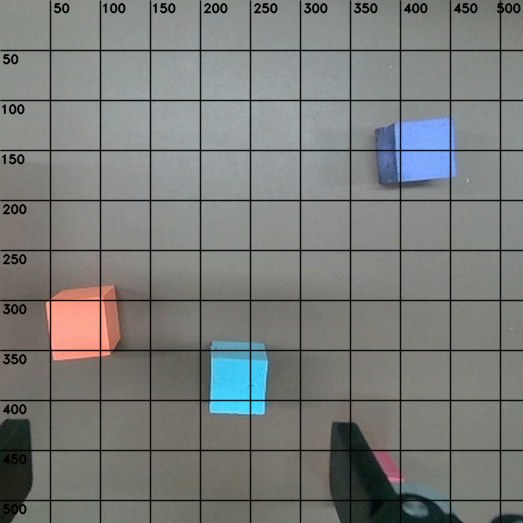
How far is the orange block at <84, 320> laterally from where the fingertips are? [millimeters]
Left 123 millimeters
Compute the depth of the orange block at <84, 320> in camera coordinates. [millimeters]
Approx. 517 millimeters
